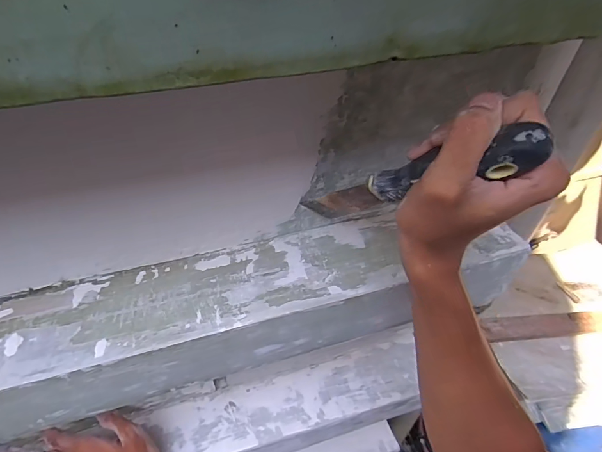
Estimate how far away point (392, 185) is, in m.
0.25
